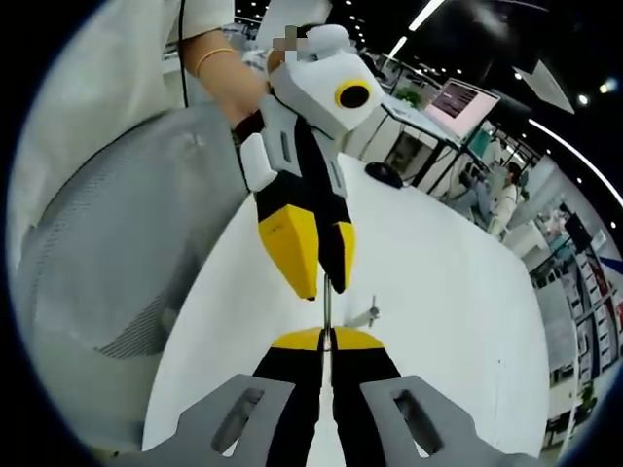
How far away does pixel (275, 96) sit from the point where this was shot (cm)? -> About 11.7 cm
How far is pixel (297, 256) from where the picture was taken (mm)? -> About 97 mm
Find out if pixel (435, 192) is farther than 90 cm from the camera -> Yes
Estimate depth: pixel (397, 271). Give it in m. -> About 0.323 m
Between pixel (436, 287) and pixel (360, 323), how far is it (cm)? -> About 21.5 cm
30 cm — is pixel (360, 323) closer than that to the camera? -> Yes
